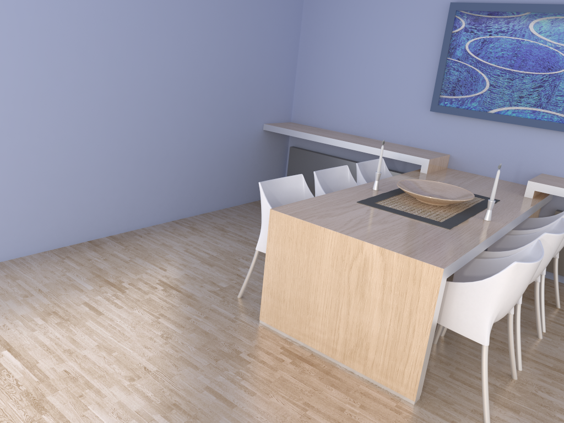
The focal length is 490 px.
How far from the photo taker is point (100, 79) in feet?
11.7

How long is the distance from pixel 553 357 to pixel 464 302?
1.08 m

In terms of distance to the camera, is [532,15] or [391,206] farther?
[532,15]

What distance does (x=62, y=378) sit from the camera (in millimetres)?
2283

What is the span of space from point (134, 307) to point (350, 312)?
1.33 meters

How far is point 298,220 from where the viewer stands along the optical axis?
260 cm

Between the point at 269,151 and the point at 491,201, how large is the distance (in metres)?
2.82

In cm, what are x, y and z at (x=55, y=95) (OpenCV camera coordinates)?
(-155, -79, 333)

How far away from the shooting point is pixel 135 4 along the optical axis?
361 centimetres

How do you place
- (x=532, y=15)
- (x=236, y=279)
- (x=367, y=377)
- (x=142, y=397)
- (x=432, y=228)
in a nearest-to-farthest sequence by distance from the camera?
(x=142, y=397) → (x=367, y=377) → (x=432, y=228) → (x=236, y=279) → (x=532, y=15)

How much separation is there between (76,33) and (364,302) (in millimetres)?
2623

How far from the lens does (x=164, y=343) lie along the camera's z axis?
2628mm

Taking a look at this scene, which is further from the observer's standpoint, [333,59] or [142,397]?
[333,59]

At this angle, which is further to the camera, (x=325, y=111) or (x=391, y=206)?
(x=325, y=111)

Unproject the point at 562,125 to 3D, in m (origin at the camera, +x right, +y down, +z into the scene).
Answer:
(2.14, -0.66, 3.73)

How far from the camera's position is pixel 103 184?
3803mm

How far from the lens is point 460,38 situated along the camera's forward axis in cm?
408

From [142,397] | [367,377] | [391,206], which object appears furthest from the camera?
[391,206]

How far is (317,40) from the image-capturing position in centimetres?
504

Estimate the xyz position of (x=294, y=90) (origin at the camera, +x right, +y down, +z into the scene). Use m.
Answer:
(0.14, -1.32, 5.33)

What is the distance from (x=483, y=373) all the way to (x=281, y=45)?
377cm

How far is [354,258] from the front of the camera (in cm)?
242

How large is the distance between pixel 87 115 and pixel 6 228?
960 millimetres
